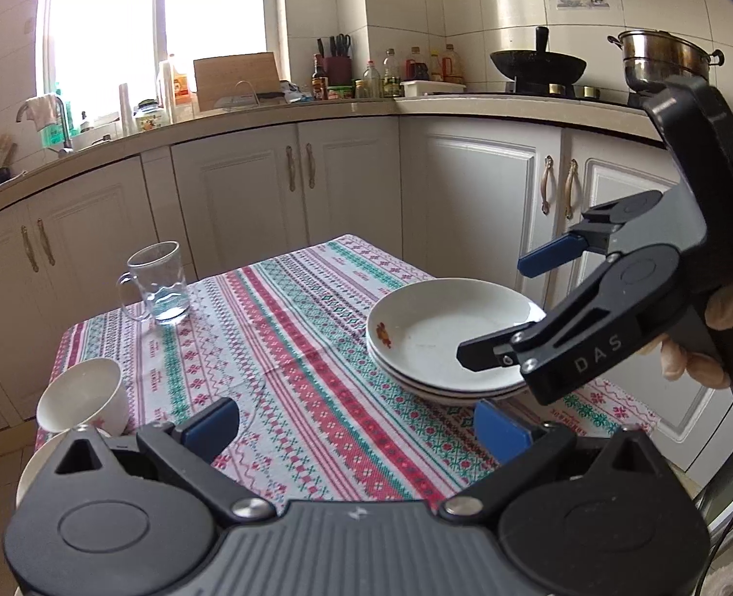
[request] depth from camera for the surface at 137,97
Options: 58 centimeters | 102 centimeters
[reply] 102 centimeters
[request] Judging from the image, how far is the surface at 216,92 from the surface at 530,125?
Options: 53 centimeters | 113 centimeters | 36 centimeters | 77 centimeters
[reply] 113 centimeters
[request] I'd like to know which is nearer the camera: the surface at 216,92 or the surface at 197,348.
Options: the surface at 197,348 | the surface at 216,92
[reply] the surface at 197,348
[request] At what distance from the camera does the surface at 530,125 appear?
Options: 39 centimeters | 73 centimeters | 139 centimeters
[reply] 73 centimeters
